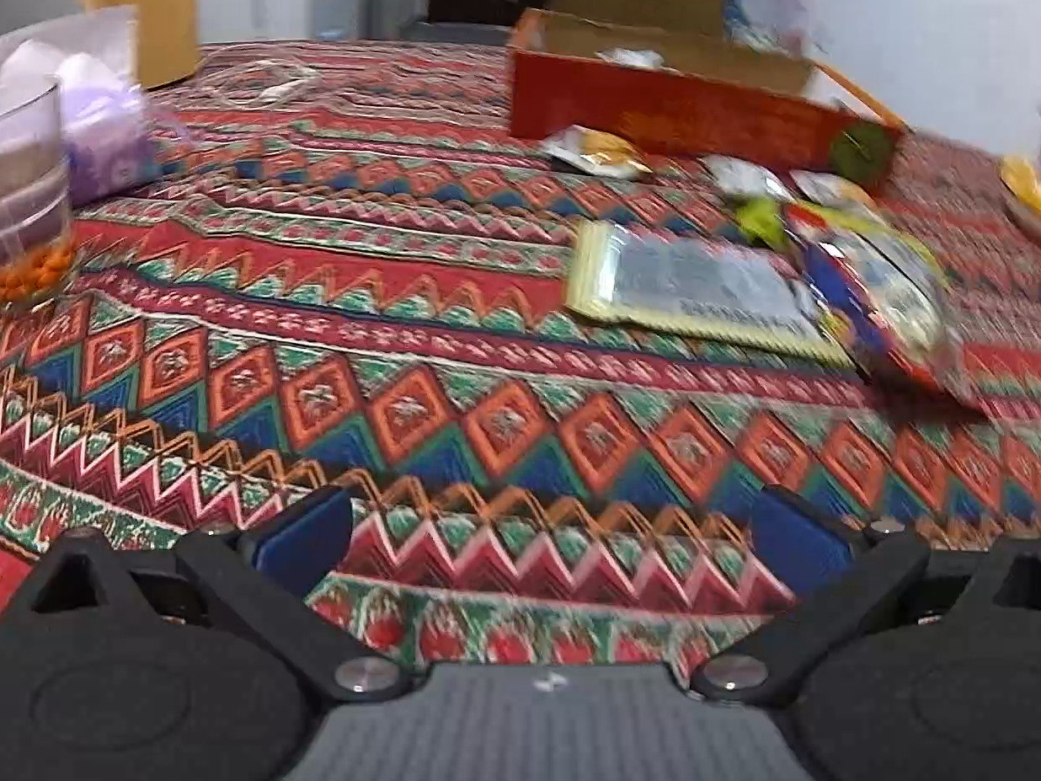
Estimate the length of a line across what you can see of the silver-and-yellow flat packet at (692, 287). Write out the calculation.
Physical size ≈ 13.0 cm
Edges: (570, 265), (817, 311)
Apparent size = √((817 − 570)² + (311 − 265)²) = 251 px
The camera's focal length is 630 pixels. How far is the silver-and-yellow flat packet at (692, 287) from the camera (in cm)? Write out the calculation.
Distance from the camera = focal length × physical size ÷ apparent size = 630 × 13.0 ÷ 251 = 32.6 cm
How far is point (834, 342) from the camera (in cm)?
29.6
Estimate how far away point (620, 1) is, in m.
1.195
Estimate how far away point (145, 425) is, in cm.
20.4
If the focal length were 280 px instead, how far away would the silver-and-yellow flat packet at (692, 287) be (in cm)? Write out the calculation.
Distance from the camera = focal length × physical size ÷ apparent size = 280 × 13.0 ÷ 251 = 14.5 cm
